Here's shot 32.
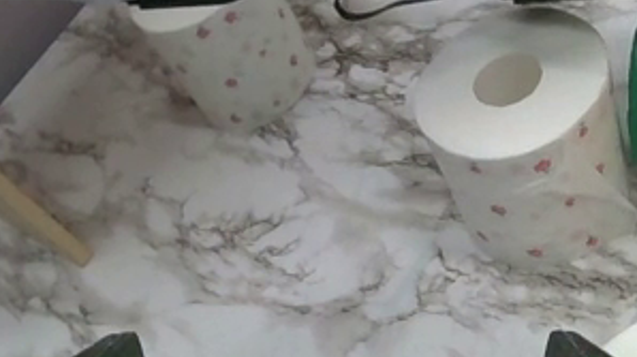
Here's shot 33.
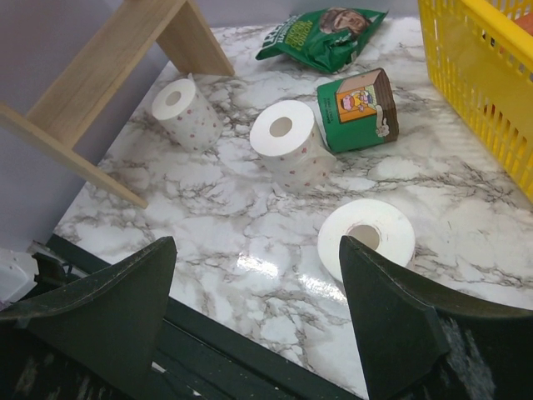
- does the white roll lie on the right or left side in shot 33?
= right
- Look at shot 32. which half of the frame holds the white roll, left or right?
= right
